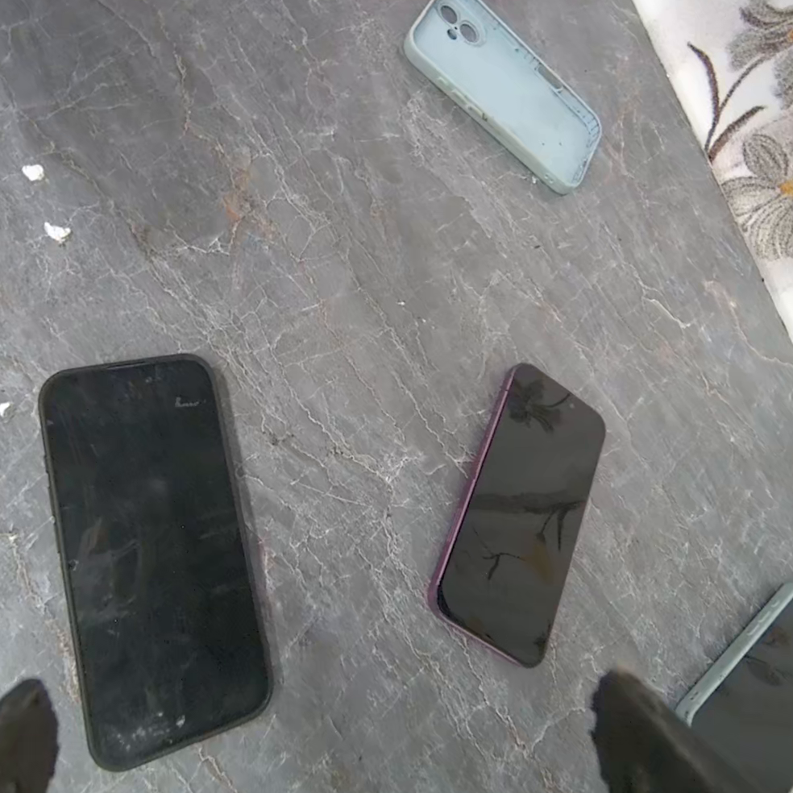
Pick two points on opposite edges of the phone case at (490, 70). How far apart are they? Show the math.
Real size ≈ 15.2 cm
Endpoints: (424, 10), (589, 160)
Size in pixels = sqrt((589 - 424)^2 + (160 - 10)^2) = 223 px
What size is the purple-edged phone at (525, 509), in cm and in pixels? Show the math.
Real size ≈ 14.4 cm
Endpoints: (479, 641), (568, 391)
Size in pixels = sqrt((568 - 479)^2 + (641 - 391)^2) = 265 px
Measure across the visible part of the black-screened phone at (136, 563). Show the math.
Real size ≈ 7.3 cm
Endpoints: (64, 574), (245, 547)
Size in pixels = sqrt((245 - 64)^2 + (574 - 547)^2) = 183 px
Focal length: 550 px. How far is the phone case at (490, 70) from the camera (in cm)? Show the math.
Depth = focal length * real size / size in pixels = 550 * 15.2 / 223 = 37.5 cm
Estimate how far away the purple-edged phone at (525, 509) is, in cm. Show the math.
Depth = focal length * real size / size in pixels = 550 * 14.4 / 265 = 29.9 cm
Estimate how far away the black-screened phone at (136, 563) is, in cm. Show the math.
Depth = focal length * real size / size in pixels = 550 * 7.3 / 183 = 21.9 cm
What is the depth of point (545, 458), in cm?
30.9
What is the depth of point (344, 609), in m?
0.260
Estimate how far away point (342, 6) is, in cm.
34.8
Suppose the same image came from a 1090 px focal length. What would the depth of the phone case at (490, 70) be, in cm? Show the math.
Depth = focal length * real size / size in pixels = 1090 * 15.2 / 223 = 74.3 cm
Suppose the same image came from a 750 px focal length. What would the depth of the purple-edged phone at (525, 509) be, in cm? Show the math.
Depth = focal length * real size / size in pixels = 750 * 14.4 / 265 = 40.8 cm
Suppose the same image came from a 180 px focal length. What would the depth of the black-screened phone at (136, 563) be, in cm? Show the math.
Depth = focal length * real size / size in pixels = 180 * 7.3 / 183 = 7.2 cm
